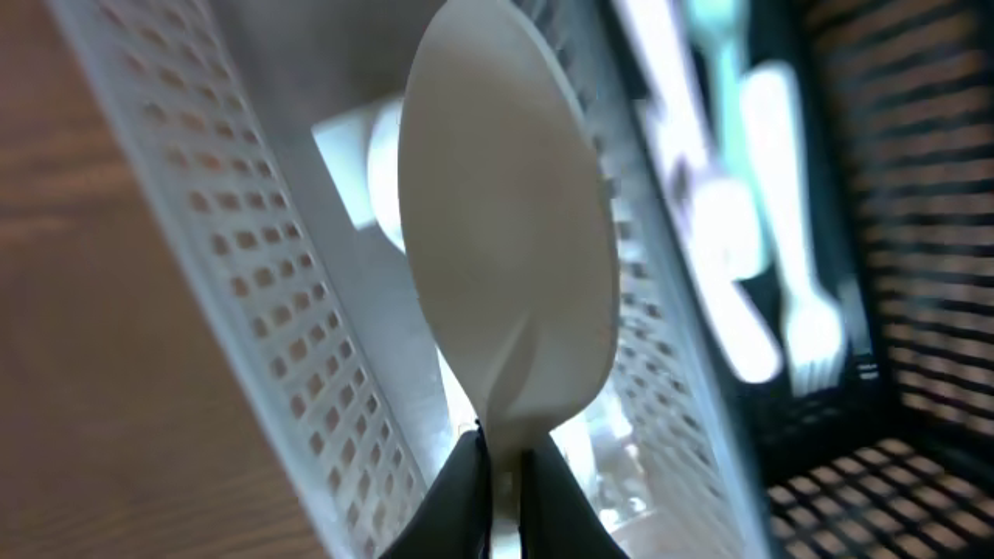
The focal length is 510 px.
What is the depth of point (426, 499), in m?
0.069
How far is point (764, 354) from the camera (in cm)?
24.2
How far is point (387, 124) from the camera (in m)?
0.216
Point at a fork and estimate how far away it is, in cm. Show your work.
Location: (771, 100)
Endpoints: (762, 63), (824, 388)
Size in pixels = √((824 − 762)² + (388 − 63)²) = 331 px
True size ≈ 15.8 cm
Distance from the camera = focal length × true size ÷ size in pixels = 510 × 15.8 ÷ 331 = 24.3 cm
